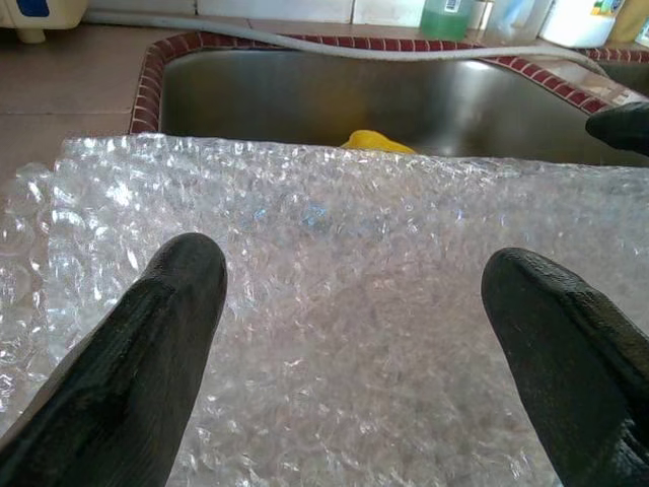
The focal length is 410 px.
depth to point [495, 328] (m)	0.10
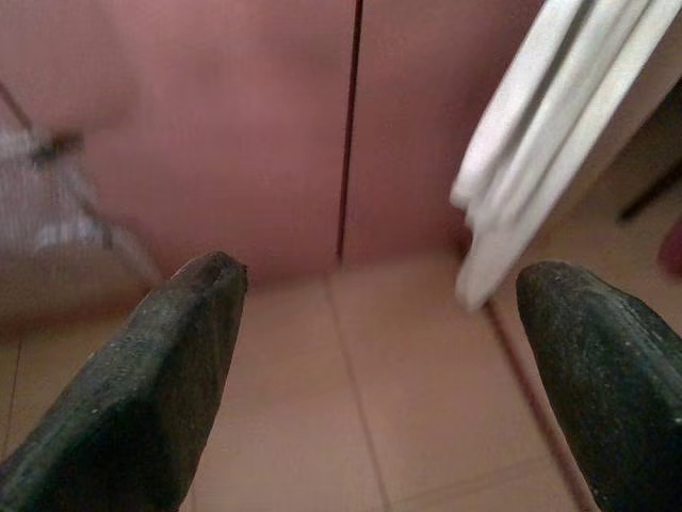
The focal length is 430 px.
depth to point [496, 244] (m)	0.63
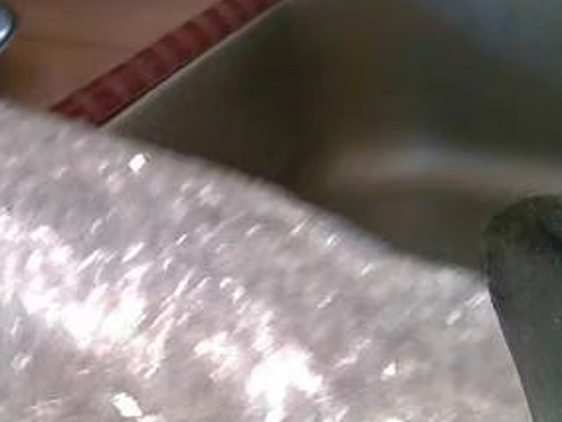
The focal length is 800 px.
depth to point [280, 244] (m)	0.17
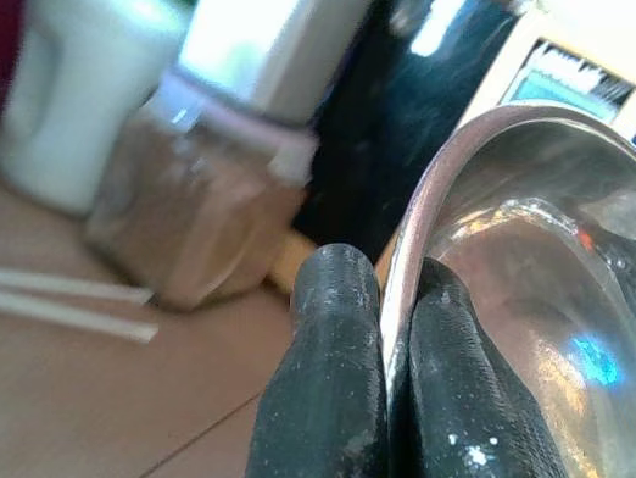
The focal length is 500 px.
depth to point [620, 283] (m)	0.17
